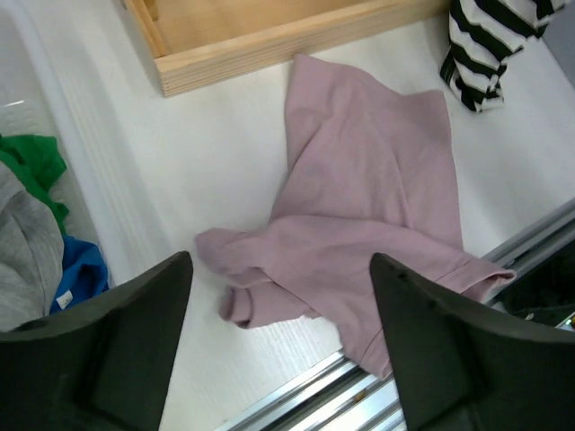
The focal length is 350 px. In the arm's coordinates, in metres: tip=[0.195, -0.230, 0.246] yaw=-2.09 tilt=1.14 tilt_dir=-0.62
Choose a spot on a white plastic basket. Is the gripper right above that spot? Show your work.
White plastic basket: pixel (34, 107)
Going straight down, the gripper lands at: (238, 291)
Gap right in the image ≈ -0.223 m
Gap up in the image ≈ 0.187 m
Image right, in the arm's axes = (cos(yaw), sin(yaw)) = (cos(-2.09), sin(-2.09)) = (-0.496, -0.868)
Image up, in the arm's axes = (-sin(yaw), cos(yaw)) = (0.868, -0.496)
Move = gap right * image right + gap up * image up = -0.223 * (-0.496, -0.868) + 0.187 * (0.868, -0.496) = (0.273, 0.101) m
Target = tip + move = (0.195, -0.230) + (0.273, 0.101) = (0.468, -0.129) m
Distance to move = sqrt(0.273^2 + 0.101^2) = 0.291 m
Lined up (within 0.02 m)? 0.291 >= 0.02, so no
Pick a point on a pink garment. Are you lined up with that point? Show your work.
Pink garment: pixel (370, 188)
Going straight down, the gripper lands at: (238, 291)
Gap right in the image ≈ 0.156 m
Gap up in the image ≈ 0.128 m
Image right, in the arm's axes = (cos(yaw), sin(yaw)) = (cos(-2.09), sin(-2.09)) = (-0.496, -0.868)
Image up, in the arm's axes = (-sin(yaw), cos(yaw)) = (0.868, -0.496)
Move = gap right * image right + gap up * image up = 0.156 * (-0.496, -0.868) + 0.128 * (0.868, -0.496) = (0.034, -0.199) m
Target = tip + move = (0.195, -0.230) + (0.034, -0.199) = (0.229, -0.429) m
Distance to move = sqrt(0.034^2 + (-0.199)^2) = 0.202 m
Lined up (within 0.02 m)? 0.202 >= 0.02, so no
